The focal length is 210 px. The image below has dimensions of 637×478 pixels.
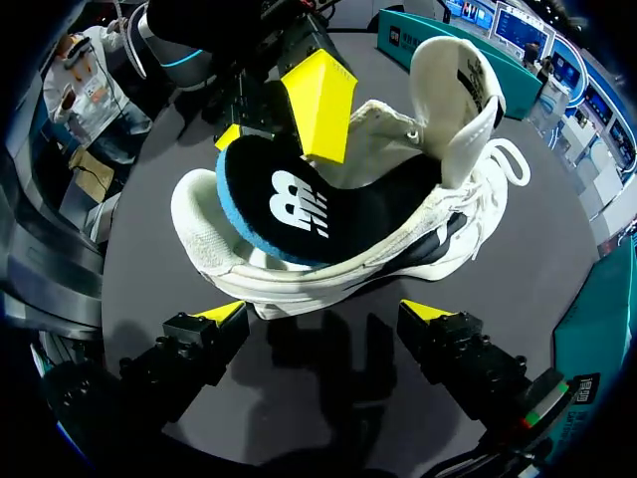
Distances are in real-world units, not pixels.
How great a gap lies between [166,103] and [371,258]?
0.629 metres

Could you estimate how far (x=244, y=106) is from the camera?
0.296 ft

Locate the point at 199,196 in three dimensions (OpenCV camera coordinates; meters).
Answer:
(-0.051, -0.013, 0.075)

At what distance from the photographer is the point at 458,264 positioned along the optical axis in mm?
157

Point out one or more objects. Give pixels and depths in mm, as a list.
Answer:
- shoe (398,249): 88 mm

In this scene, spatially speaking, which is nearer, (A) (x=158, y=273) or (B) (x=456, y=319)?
(B) (x=456, y=319)

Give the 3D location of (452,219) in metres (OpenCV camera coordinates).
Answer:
(0.086, -0.007, 0.122)

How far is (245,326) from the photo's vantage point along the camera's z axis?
0.103 m

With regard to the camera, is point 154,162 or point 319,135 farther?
point 154,162

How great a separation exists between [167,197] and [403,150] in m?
0.283

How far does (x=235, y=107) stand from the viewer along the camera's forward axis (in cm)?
8.9

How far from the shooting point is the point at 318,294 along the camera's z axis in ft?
0.357

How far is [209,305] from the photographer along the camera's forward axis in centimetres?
17.0

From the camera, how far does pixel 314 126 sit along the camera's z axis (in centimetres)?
6.6

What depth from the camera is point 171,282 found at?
0.179 meters

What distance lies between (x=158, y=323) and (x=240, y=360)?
0.106 m

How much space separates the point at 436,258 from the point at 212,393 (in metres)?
0.230

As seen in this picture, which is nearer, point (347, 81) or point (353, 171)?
point (347, 81)
